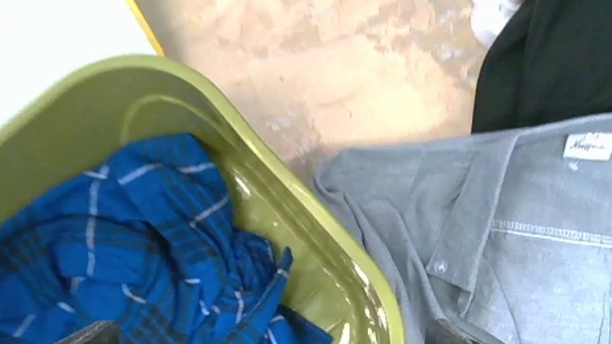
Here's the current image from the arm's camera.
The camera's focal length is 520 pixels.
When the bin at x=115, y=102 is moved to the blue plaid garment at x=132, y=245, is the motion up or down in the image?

down

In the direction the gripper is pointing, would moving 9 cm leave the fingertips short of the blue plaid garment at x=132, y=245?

Yep

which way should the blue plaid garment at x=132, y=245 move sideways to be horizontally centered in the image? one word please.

right

